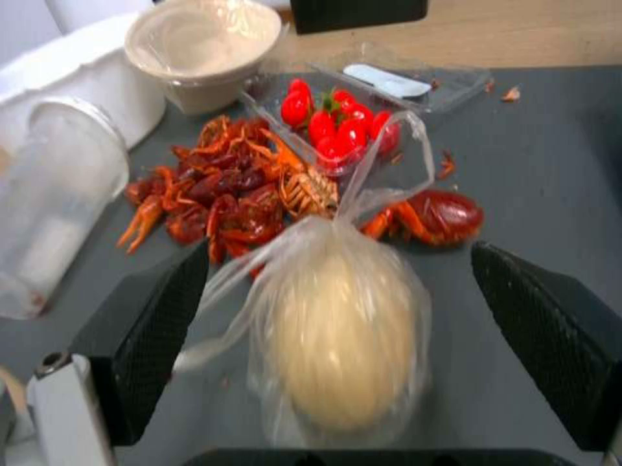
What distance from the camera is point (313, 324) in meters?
0.155

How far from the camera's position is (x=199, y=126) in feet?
1.364

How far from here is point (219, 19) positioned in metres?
0.456

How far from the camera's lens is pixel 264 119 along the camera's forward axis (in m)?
0.326

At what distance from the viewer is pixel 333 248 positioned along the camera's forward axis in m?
0.162

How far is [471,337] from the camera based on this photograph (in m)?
0.184

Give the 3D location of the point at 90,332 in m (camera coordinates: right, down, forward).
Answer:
(-0.053, 0.018, 0.074)

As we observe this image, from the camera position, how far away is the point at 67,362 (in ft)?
0.218

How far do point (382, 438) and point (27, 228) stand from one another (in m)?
0.289

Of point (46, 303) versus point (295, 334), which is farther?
point (46, 303)

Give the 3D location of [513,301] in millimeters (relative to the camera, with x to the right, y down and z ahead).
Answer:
(63, 16, 97)

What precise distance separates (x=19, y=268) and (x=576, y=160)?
44.4 cm

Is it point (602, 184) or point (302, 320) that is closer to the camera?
point (302, 320)

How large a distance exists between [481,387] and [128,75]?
1.420 feet

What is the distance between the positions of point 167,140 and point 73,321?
0.217 m

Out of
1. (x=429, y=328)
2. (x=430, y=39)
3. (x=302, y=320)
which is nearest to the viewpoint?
(x=302, y=320)

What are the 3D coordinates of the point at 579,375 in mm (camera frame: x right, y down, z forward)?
(64, 26, 74)

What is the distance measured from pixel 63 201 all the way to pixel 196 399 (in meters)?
0.186

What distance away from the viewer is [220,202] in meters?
0.257

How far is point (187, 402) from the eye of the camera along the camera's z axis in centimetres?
19.5

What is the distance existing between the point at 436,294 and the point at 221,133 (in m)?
0.249

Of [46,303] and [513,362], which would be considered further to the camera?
[46,303]

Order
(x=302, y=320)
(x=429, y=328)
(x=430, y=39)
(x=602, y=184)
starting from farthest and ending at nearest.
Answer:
1. (x=430, y=39)
2. (x=602, y=184)
3. (x=429, y=328)
4. (x=302, y=320)
